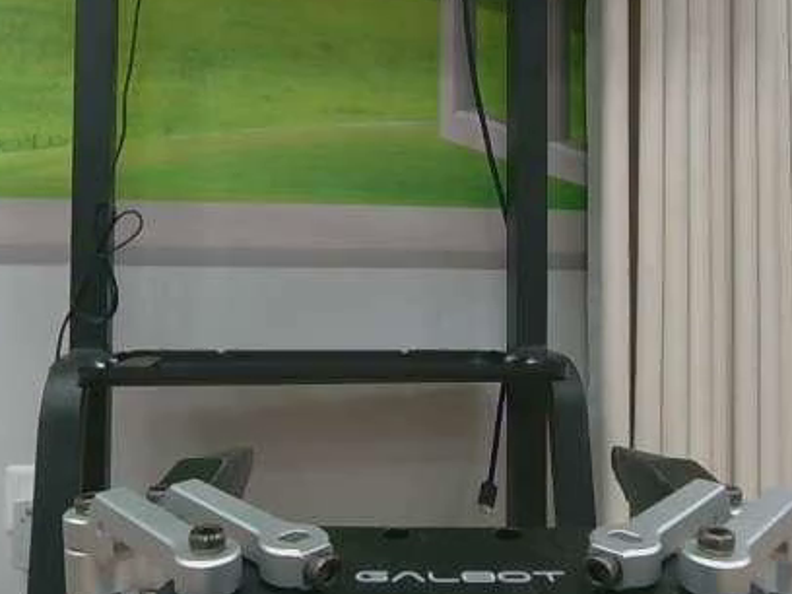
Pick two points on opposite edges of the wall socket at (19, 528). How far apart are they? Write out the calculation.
Real span ≈ 13.2 cm
Edges: (19, 464), (19, 569)
Span in the image = 569 - 464 = 105 px
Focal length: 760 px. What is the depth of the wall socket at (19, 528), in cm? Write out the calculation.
Depth = focal length · real span / span in the image = 760 · 13.2 / 105 = 95.5 cm
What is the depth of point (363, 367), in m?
0.73
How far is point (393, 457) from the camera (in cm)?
102.8
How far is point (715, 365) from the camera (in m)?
0.94
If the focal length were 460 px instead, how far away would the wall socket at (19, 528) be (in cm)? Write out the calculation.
Depth = focal length · real span / span in the image = 460 · 13.2 / 105 = 57.8 cm
